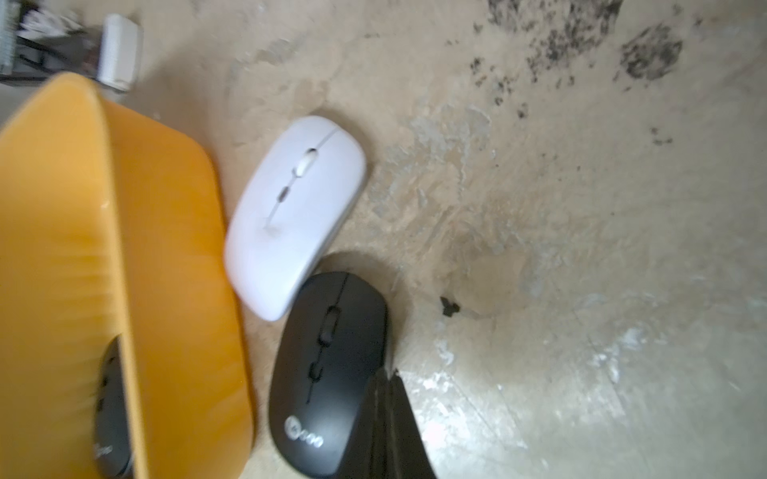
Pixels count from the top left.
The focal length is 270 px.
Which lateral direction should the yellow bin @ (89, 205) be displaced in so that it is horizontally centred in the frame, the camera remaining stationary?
Right.
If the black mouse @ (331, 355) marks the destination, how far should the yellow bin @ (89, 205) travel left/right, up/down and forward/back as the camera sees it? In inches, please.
8.5 inches right; 3.0 inches down; 3.7 inches back.
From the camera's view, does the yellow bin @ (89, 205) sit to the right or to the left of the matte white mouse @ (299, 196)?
Left.
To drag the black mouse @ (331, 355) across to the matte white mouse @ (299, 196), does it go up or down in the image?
Up.
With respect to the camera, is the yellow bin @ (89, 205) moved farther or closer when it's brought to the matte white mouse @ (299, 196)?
Closer.
